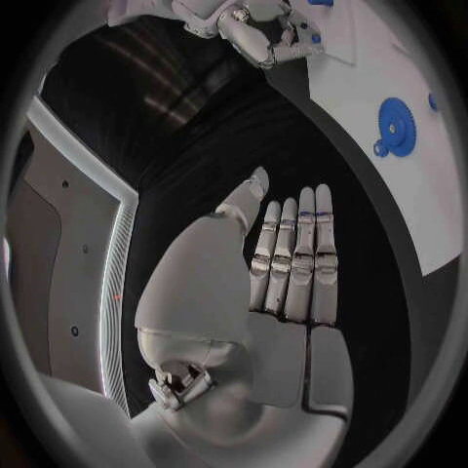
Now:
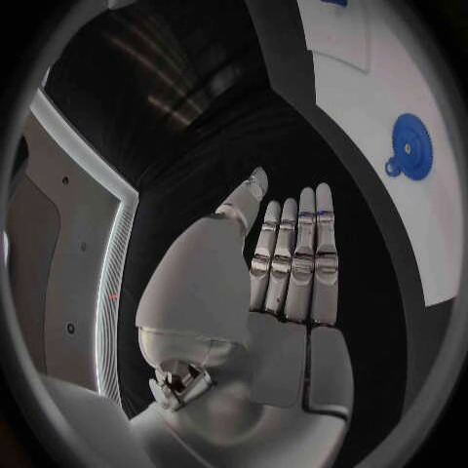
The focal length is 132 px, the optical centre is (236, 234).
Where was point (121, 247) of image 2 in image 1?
[122, 248]
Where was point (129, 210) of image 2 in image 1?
[129, 210]
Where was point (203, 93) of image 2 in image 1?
[199, 91]
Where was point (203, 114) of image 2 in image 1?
[200, 112]
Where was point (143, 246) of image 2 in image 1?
[145, 245]
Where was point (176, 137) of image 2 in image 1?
[174, 137]
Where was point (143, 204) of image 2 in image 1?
[143, 204]
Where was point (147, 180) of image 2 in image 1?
[146, 181]
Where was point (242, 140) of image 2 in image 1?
[239, 136]
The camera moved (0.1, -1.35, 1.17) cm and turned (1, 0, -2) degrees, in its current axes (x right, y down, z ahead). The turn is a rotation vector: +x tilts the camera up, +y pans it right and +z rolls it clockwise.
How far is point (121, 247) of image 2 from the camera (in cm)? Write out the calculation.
Match in image 1: (122, 248)
Lens distortion: too large to triangulate
Depth ≈ 111.0 cm
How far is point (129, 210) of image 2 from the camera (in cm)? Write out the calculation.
Match in image 1: (129, 210)
Lens distortion: too large to triangulate
Depth ≈ 124.3 cm
